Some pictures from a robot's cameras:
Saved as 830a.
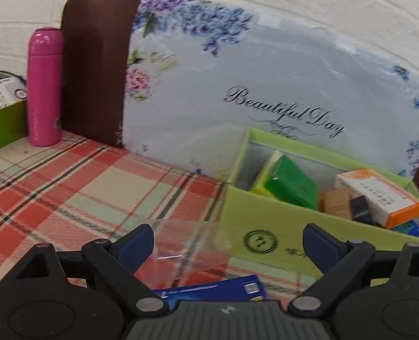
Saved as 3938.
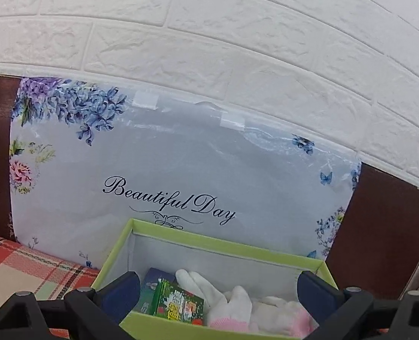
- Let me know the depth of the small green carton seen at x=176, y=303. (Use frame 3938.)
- approx. 11.5 inches
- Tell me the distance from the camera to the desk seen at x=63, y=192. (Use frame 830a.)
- approx. 11.9 inches
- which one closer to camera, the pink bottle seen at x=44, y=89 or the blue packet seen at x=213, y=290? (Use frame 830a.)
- the blue packet
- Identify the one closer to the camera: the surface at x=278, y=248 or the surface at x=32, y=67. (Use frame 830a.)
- the surface at x=278, y=248
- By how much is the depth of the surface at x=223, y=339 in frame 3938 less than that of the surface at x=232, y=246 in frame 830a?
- 2.3 inches
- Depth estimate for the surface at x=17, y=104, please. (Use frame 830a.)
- approx. 14.0 inches
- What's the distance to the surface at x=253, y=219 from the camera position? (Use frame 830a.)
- approx. 9.7 inches
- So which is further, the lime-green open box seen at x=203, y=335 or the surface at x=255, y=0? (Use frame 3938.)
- the surface at x=255, y=0
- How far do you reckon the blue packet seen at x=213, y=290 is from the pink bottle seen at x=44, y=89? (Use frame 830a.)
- approx. 15.1 inches
